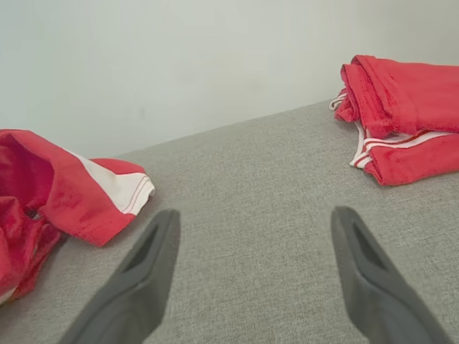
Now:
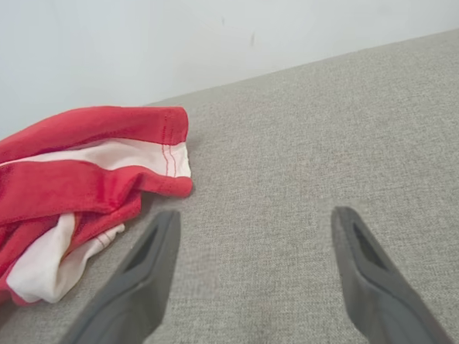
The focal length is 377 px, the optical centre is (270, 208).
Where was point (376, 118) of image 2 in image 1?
[224, 193]
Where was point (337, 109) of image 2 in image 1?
[196, 185]
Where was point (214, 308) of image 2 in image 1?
out of view
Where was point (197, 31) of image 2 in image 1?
[87, 105]
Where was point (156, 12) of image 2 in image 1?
[44, 89]
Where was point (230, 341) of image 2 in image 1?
out of view
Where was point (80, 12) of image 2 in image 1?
out of view
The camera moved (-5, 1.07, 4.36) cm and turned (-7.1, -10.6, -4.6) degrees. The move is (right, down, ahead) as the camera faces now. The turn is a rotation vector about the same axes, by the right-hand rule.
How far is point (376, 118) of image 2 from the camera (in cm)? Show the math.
In image 1: (224, 193)
Lens distortion: small
Without the rotation = (224, 193) rotated by (7.1, 10.6, 4.6) degrees = (297, 145)
Shift in x = 297 - 376 = -79 px
Pixels from centre = 297 - 270 = 27 px
Depth = (focal length × move right - pixels from centre × move ahead) / shift = (377 × (-5) - 27 × 4.36) / (-79) = (-1885 - 117.72) / (-79) = -2002.72 / (-79) = 25.4 cm
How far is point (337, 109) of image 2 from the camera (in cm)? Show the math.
In image 1: (196, 185)
Lens distortion: small
Without the rotation = (196, 185) rotated by (7.1, 10.6, 4.6) degrees = (270, 135)
Shift in x = 270 - 337 = -67 px
Pixels from centre = 270 - 270 = 0 px
Depth = (focal length × move right - pixels from centre × move ahead) / shift = (377 × (-5) - 0 × 4.36) / (-67) = (-1885 - 0) / (-67) = -1885 / (-67) = 28.1 cm
